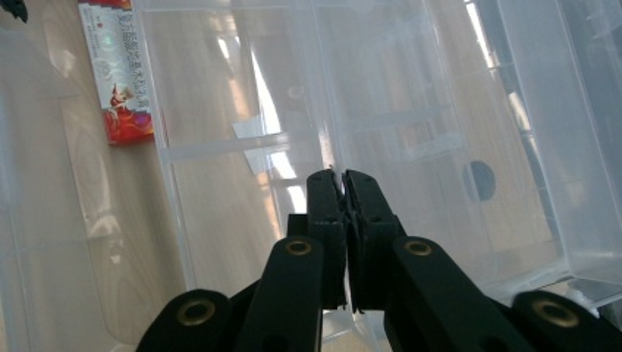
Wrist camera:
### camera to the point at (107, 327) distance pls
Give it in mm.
248 millimetres

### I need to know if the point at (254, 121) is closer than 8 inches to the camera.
no

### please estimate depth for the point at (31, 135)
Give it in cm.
24.9 centimetres

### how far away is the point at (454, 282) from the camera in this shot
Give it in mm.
62 millimetres

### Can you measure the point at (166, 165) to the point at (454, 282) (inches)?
10.1 inches

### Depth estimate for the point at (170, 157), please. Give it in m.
0.271 metres

